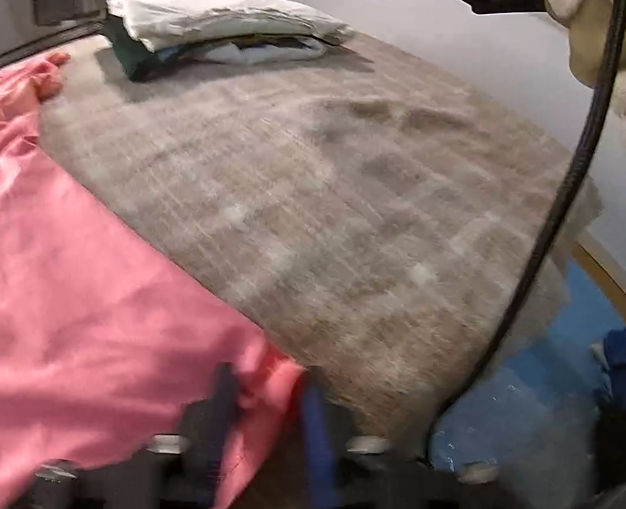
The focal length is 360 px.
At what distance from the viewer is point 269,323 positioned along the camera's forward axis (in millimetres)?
138

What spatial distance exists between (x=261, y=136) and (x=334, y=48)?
0.922 ft

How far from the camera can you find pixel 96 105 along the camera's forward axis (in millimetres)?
245

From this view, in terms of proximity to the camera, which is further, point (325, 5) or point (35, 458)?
point (325, 5)

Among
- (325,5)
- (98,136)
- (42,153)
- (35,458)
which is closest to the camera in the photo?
(35,458)

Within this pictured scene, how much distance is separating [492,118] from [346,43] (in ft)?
0.769

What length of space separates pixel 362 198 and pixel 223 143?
3.69 inches

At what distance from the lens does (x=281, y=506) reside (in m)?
0.095

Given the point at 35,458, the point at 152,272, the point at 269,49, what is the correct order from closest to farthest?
1. the point at 35,458
2. the point at 152,272
3. the point at 269,49

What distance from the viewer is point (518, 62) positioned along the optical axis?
2.398ft

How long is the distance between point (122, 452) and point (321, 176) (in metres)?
0.171

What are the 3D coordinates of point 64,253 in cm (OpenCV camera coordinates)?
(-11.3, -0.3, 13.9)

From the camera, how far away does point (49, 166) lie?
0.179m

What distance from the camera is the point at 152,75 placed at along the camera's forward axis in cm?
29.2

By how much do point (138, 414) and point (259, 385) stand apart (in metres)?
0.042

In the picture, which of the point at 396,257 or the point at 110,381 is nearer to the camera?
the point at 110,381

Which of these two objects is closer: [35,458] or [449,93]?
[35,458]

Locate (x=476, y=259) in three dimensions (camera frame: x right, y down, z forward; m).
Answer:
(0.089, 0.001, 0.185)

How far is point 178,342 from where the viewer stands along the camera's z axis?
0.122 m

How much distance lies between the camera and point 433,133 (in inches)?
11.07

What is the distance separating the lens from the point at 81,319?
119 mm

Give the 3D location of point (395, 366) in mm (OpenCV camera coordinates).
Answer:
(32, 42, 134)

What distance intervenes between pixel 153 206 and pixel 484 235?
185 mm
